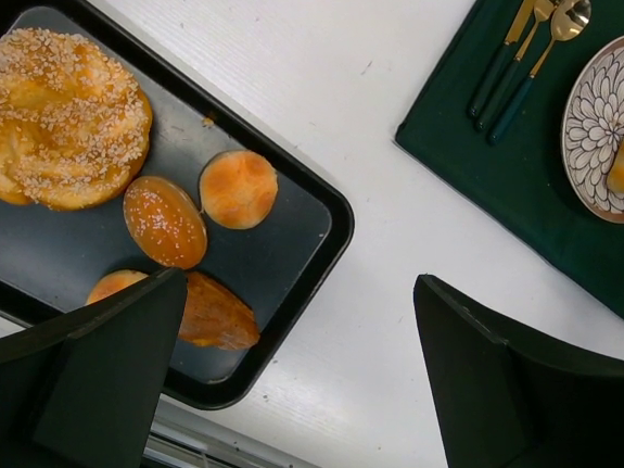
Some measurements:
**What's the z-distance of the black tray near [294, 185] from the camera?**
Around 40.5 centimeters.

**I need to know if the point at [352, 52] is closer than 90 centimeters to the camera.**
yes

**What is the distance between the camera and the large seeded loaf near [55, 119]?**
Roughly 30.1 centimeters from the viewpoint.

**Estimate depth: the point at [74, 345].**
It's about 8.3 centimeters away.

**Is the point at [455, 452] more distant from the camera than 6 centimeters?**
yes

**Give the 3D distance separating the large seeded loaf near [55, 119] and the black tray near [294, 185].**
19.9 centimeters or so.

